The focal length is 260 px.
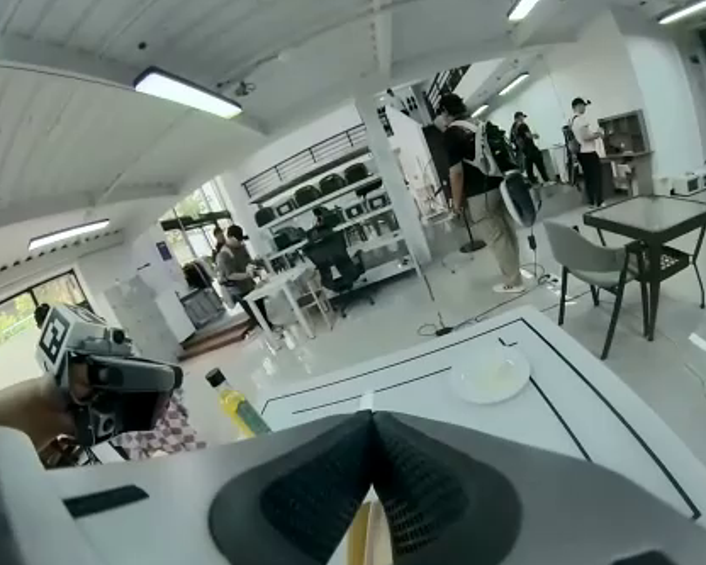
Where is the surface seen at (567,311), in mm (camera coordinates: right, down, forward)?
(1601, 213, 1556)

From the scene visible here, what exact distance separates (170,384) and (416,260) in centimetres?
354.4

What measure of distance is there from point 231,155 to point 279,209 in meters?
1.435

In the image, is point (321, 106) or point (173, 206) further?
point (173, 206)

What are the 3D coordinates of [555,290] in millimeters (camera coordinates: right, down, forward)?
(1711, 68, 1811)

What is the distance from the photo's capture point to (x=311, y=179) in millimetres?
3544

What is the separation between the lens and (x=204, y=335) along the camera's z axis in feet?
16.370

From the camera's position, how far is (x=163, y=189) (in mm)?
3783

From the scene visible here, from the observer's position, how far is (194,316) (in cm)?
545.5

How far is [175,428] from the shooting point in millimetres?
1665

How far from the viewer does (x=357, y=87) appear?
333.2 cm

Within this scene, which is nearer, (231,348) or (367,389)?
(367,389)

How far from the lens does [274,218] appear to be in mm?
3667

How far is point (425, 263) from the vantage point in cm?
388.2

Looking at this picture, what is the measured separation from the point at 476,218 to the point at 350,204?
6.306 feet

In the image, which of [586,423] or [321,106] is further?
[321,106]

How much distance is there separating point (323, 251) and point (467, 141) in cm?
202.2
